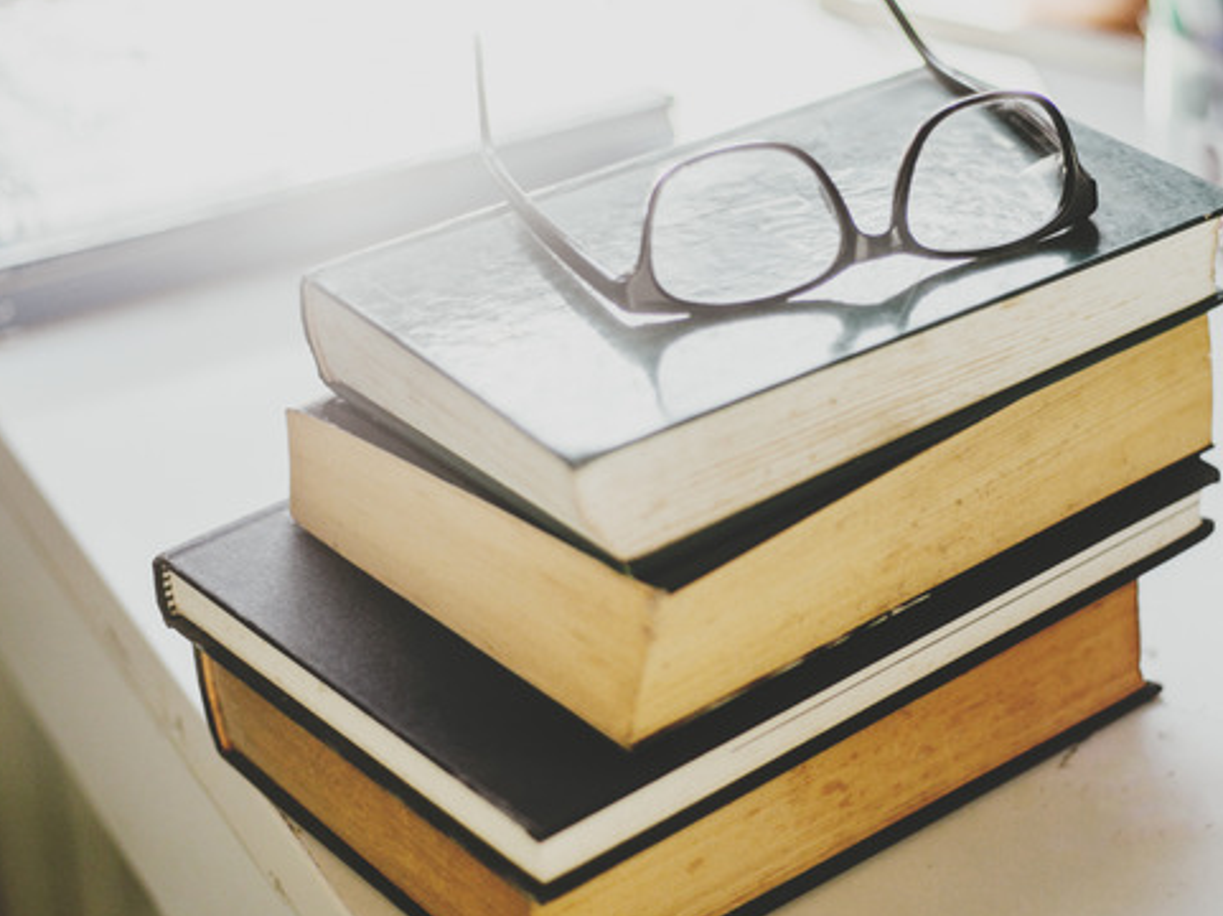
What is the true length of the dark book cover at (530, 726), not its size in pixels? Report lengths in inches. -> 10.1
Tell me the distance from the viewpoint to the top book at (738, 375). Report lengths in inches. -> 25.3
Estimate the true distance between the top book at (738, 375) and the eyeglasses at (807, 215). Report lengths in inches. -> 3.7
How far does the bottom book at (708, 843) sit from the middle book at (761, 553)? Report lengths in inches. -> 3.1
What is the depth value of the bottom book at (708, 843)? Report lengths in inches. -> 26.6
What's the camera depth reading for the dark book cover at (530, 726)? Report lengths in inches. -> 26.0
